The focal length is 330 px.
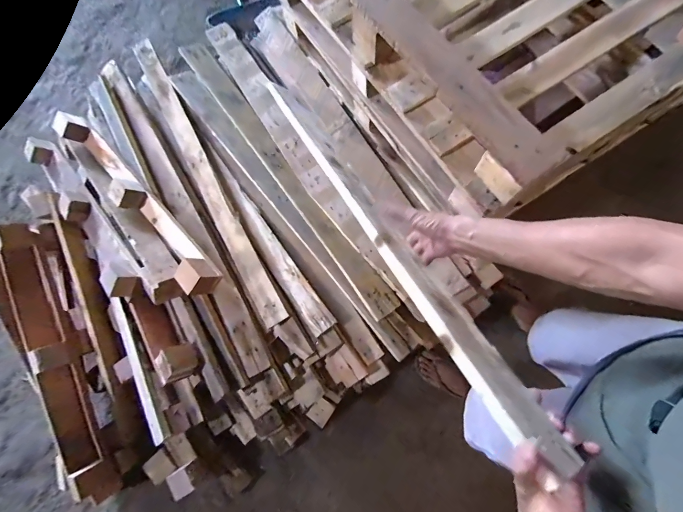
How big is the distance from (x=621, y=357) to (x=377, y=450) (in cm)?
101.4

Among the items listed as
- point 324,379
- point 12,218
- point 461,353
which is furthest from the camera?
point 12,218

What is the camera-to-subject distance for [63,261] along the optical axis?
113.6 cm

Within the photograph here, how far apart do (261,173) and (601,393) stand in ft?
3.164

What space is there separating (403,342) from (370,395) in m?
0.445

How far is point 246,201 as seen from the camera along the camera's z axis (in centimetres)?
103.7

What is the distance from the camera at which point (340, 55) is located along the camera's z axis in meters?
0.827

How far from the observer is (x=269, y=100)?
3.590 feet

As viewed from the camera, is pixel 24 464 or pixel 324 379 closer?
pixel 324 379

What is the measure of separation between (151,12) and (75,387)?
1.788 meters

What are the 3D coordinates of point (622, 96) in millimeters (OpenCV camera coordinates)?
(557, -316, 651)

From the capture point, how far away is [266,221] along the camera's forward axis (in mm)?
1017

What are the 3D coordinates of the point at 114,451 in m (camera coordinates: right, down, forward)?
(-0.754, 0.650, 1.092)

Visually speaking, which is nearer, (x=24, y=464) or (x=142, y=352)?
(x=142, y=352)

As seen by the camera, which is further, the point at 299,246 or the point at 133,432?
the point at 133,432

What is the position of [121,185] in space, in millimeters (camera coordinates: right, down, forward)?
(-664, -212, 990)

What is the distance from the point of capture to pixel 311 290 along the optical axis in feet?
3.082

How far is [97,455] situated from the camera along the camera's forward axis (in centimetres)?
105.0

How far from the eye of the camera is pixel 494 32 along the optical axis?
719 mm

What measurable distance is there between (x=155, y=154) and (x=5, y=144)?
964mm

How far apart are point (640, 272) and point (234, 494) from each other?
138.8 cm

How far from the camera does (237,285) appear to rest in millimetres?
949

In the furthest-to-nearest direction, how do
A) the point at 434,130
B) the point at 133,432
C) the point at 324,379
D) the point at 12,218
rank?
the point at 12,218 > the point at 133,432 > the point at 324,379 > the point at 434,130
